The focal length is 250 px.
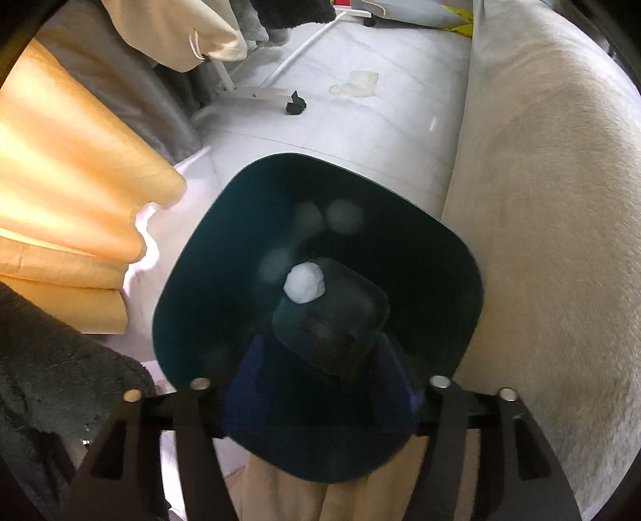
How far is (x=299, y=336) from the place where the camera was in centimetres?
40.6

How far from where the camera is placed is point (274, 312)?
0.417 meters

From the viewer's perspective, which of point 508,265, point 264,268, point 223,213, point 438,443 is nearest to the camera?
point 438,443

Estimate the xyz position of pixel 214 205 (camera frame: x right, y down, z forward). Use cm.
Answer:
(-8.5, -5.2, 18.0)

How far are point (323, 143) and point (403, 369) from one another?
52.3 centimetres

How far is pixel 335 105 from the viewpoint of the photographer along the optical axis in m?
0.518

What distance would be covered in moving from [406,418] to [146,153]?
0.588 m

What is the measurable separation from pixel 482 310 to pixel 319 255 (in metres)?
0.305

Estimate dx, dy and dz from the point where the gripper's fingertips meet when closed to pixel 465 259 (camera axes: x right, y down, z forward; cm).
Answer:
(10.1, -4.4, 2.2)

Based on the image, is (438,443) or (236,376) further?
(236,376)

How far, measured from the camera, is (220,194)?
180 mm

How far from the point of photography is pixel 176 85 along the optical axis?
40.0 centimetres

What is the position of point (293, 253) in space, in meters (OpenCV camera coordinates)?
(-0.039, -0.025, 0.369)

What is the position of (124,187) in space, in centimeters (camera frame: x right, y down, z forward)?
(-42.9, -18.2, 39.1)

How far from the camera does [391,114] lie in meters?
0.494

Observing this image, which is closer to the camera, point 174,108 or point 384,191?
point 384,191

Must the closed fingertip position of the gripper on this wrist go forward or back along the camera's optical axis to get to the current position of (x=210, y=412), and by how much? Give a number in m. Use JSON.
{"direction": "back", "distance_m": 0.069}

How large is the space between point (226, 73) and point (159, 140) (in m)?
0.238

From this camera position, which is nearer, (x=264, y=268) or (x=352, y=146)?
(x=264, y=268)

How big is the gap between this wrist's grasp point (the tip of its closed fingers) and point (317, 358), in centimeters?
28.6

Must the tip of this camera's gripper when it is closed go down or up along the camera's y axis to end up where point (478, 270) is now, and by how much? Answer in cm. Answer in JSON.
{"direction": "up", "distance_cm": 3.6}

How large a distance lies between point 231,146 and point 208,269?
1.504ft

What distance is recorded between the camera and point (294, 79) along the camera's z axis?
1.824 ft

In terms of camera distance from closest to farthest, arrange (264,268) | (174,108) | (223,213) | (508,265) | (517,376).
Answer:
(517,376), (508,265), (223,213), (264,268), (174,108)

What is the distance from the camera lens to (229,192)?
0.185 metres

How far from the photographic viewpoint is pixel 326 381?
37.2cm

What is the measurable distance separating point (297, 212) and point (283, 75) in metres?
0.612
